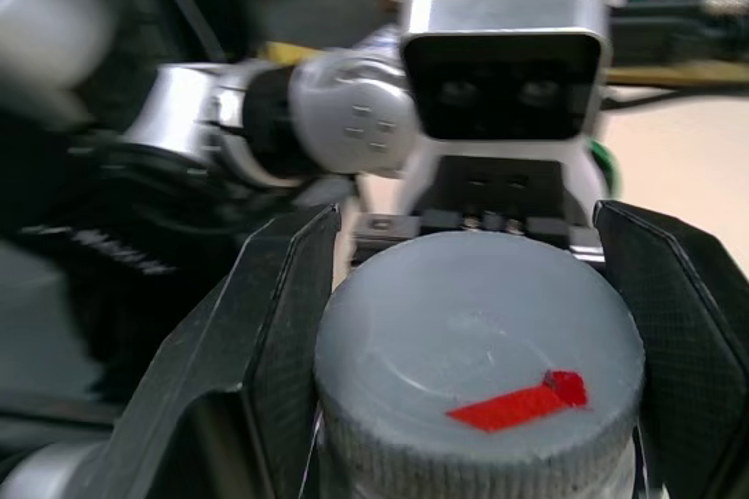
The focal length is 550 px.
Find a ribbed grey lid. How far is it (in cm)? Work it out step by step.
Position in the image: (475, 374)
Edges: (315, 381), (642, 381)
Size in pixels = 642 − 315 = 327 px
Real size ≈ 4.4 cm
Distance from the camera = focal length × real size ÷ size in pixels = 550 × 4.4 ÷ 327 = 7.4 cm
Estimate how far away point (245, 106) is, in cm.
26.4
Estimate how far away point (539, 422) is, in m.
0.065
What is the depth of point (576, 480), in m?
0.065
